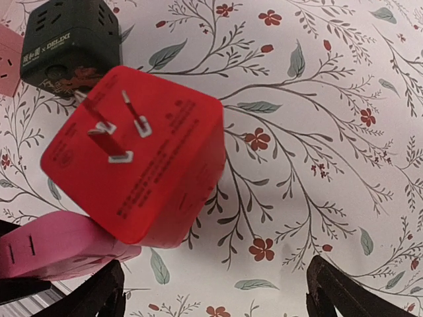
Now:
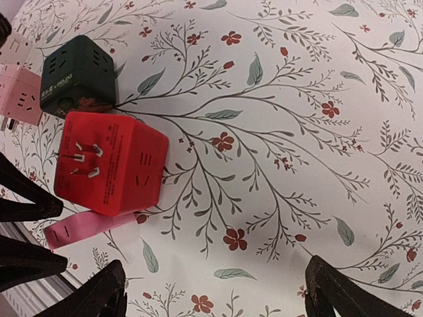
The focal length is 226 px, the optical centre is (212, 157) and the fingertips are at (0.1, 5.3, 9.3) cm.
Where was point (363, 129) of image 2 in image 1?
[394, 141]
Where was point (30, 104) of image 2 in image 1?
[5, 69]
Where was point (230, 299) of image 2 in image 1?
[249, 309]
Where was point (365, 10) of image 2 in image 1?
[401, 18]
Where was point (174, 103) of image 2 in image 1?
[198, 84]
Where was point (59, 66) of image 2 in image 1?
[52, 22]
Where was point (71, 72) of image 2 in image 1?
[68, 30]
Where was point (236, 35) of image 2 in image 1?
[275, 16]
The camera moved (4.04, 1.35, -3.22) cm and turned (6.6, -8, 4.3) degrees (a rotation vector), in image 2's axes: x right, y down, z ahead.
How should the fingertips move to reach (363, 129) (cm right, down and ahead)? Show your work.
Same point in image 1: (394, 141)
Lens distortion: too large to triangulate
Depth by eye ≈ 14.9 cm
Right of the camera ≈ 11.9 cm
Down from the camera ≈ -2.2 cm
From the fingertips = (right, down, depth) - fingertips = (11.9, -2.2, 14.9) - (0.1, 5.3, 9.3) = (11.8, -7.5, 5.6) cm
If I closed now, would that point be between the fingertips? no
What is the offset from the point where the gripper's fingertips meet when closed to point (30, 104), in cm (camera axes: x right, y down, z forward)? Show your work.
Same point in image 1: (5, 69)
Lens distortion: too large to triangulate
Depth by eye ≈ 20.1 cm
Right of the camera ≈ -21.5 cm
Down from the camera ≈ -6.3 cm
From the fingertips = (right, down, depth) - fingertips = (-21.5, -6.3, 20.1) - (0.1, 5.3, 9.3) = (-21.6, -11.6, 10.8) cm
If I closed now, would that point be between the fingertips? no
